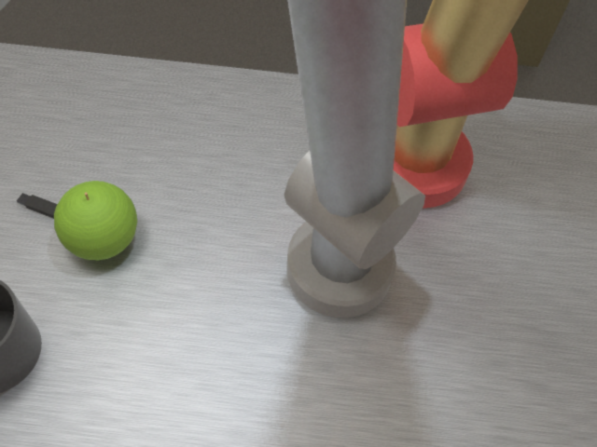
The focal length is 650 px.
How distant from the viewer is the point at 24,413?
0.599 m

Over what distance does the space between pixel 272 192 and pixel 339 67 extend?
0.390 metres

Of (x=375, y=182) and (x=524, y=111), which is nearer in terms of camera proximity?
(x=375, y=182)

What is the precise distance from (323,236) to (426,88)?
0.168 m

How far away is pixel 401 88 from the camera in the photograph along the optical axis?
0.630m

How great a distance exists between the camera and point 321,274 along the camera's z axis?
0.651 m

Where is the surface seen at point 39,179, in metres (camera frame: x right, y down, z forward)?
(-0.295, -0.051, 0.742)

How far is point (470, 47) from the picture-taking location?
559 millimetres

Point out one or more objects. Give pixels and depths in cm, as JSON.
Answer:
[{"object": "USB stick", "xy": [37, 204], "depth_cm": 71.3}]

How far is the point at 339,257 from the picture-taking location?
0.609 meters

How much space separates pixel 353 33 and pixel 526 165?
51.4cm

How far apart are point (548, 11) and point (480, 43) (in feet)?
5.133

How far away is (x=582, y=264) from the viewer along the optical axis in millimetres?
716

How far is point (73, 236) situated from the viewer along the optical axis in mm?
635

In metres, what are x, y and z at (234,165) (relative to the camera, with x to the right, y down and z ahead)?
(-0.075, -0.069, 0.767)

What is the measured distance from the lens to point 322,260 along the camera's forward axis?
62.9 cm

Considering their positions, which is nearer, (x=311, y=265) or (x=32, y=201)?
(x=311, y=265)

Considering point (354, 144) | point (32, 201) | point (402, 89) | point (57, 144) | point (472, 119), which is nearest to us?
point (354, 144)
